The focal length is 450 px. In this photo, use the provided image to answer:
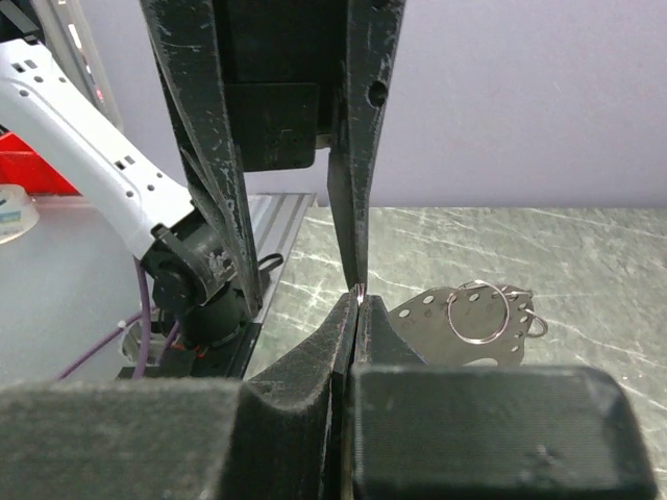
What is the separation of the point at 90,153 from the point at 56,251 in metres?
0.355

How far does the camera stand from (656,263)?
1.719ft

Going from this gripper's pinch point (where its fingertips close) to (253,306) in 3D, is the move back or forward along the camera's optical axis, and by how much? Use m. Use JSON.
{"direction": "forward", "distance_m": 0.029}

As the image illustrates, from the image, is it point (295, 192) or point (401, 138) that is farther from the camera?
point (295, 192)

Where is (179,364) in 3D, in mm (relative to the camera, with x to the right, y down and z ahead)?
(-154, 115, 475)

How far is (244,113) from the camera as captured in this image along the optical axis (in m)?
0.177

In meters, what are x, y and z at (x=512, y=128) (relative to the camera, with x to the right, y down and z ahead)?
(0.251, -0.171, 0.610)

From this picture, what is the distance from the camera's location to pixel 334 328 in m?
0.110

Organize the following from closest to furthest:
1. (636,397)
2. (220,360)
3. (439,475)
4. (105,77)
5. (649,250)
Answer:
(439,475) → (636,397) → (220,360) → (649,250) → (105,77)

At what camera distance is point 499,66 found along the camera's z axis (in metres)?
0.563

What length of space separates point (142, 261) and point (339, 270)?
0.798ft

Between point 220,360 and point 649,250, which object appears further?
point 649,250

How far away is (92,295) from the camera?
0.591 m

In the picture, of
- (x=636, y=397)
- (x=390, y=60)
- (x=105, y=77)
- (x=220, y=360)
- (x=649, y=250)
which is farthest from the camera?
(x=105, y=77)

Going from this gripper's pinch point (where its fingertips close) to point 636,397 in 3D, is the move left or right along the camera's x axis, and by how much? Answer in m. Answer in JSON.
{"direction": "right", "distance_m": 0.269}

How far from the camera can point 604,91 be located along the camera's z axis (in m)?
0.558

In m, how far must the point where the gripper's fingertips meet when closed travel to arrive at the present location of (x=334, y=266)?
0.441

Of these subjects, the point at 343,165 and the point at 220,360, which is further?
the point at 220,360

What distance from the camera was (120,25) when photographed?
630mm

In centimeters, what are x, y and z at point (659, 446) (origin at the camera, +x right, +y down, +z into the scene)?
(27.4, 16.6, 35.1)

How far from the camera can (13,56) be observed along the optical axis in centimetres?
38.2

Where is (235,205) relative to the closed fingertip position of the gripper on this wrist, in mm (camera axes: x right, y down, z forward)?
(-45, -34, 17)

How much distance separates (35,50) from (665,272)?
0.684 m

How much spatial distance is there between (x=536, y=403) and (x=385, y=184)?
67.8 cm

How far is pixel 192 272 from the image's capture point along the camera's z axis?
40.3 centimetres

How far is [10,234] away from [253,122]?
0.701 metres

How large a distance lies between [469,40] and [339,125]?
1.524ft
